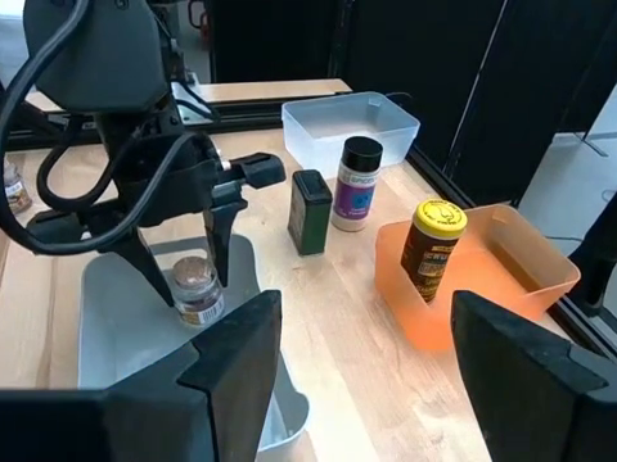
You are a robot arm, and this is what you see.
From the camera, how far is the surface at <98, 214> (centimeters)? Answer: That's 29.0 cm.
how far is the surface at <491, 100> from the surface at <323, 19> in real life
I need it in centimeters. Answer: Around 74.6 cm, point to point.
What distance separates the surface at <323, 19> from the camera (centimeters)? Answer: It's about 130.1 cm away.
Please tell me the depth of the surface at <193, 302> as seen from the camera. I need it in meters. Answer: Approximately 0.336 m.
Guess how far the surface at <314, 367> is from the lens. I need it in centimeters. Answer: 37.8 cm.
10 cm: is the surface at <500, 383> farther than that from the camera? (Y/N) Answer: N
